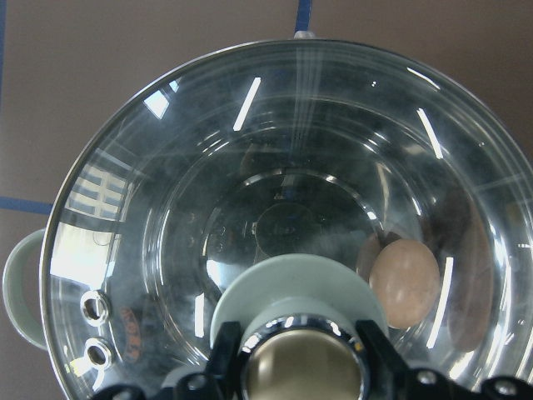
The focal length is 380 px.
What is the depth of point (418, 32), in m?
0.297
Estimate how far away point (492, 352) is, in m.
0.193
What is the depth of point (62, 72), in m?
0.308
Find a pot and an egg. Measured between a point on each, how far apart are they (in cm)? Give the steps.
Pot: pixel (330, 175), depth ≈ 25.8 cm
Egg: pixel (404, 281), depth ≈ 23.6 cm
Difference across the image ≈ 7.8 cm
Depth difference = 25.8 - 23.6 = 2.2 cm
Distance = sqrt(difference across the image^2 + depth difference^2) = sqrt(7.8^2 + 2.2^2) = 8.1 cm
